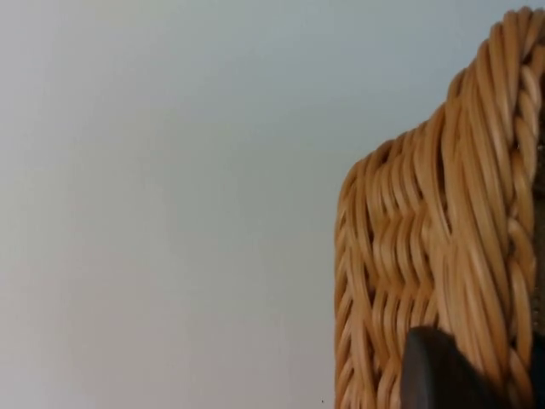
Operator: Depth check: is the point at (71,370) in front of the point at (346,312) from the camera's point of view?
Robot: no
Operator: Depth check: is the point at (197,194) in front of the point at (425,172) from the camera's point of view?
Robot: no
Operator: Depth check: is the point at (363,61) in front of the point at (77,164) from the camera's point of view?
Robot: no
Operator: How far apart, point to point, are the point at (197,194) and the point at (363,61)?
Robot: They're about 5.7 inches apart.
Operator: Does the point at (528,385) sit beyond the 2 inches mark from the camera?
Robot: yes
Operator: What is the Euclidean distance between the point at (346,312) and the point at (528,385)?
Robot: Close to 2.3 inches.
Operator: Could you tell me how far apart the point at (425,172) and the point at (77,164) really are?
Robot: The distance is about 7.8 inches.
